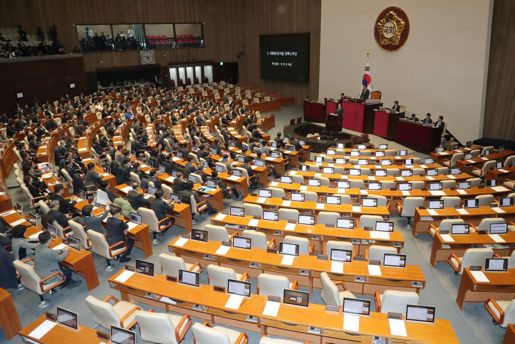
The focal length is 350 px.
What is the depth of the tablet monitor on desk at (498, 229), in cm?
754.3
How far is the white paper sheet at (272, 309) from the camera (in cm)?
531.6
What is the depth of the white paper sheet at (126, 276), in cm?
621.5
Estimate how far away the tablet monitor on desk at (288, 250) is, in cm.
680.5
